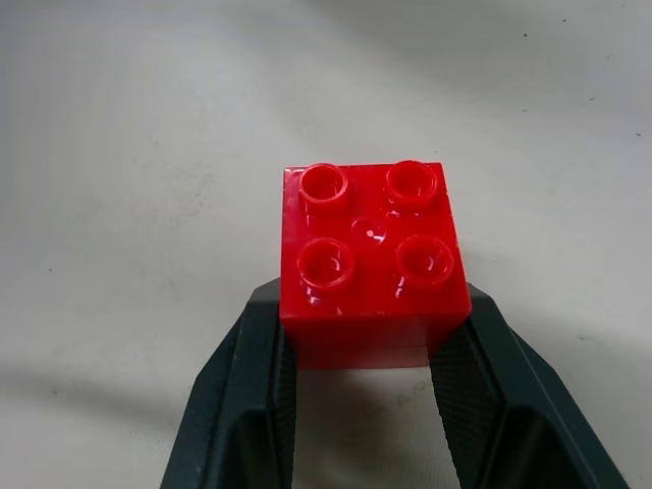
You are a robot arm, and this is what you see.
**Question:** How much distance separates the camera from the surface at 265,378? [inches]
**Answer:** about 2.4 inches

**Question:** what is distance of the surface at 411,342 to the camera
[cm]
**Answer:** about 7.9 centimeters

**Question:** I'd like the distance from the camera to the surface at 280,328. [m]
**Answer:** about 0.072 meters

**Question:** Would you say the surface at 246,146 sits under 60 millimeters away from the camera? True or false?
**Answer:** false

